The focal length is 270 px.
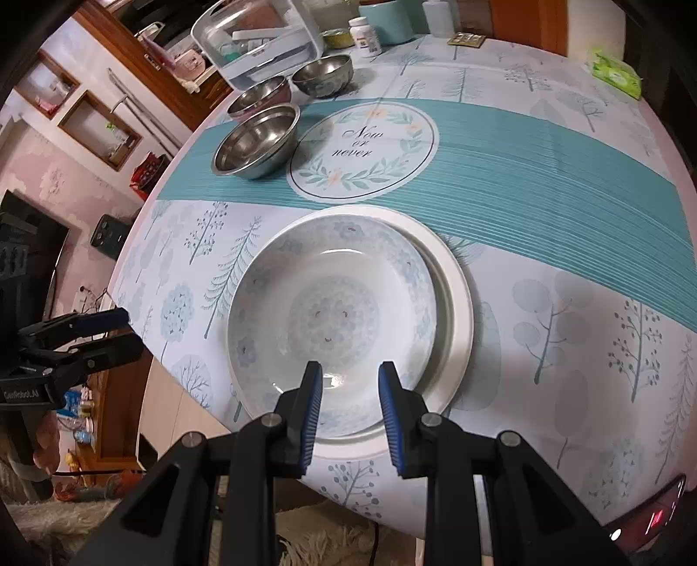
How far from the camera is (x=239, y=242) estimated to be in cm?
30.6

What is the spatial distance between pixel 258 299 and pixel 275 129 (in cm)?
28.0

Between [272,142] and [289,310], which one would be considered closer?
[289,310]

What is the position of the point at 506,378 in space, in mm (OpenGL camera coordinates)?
(119, -60, -171)

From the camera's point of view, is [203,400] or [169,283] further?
[169,283]

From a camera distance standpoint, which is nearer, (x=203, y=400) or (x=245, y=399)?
(x=245, y=399)

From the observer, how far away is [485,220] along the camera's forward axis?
213 mm

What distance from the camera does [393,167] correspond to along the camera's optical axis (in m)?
0.27

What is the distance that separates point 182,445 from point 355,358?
0.15m

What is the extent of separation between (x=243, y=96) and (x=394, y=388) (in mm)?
538

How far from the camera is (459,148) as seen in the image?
24.6 cm

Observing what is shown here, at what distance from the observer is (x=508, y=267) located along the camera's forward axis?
0.639 feet

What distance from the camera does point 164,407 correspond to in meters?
1.20

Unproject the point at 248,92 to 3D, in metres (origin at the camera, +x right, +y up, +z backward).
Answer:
(-0.190, 0.390, -0.361)

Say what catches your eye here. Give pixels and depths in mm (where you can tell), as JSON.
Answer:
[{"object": "larger plain white round plate", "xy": [453, 304], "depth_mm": 185}, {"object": "clear plastic box", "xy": [261, 39]}]

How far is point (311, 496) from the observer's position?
0.19 m

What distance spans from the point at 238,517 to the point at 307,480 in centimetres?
19.1

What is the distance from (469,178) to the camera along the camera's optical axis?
231 millimetres
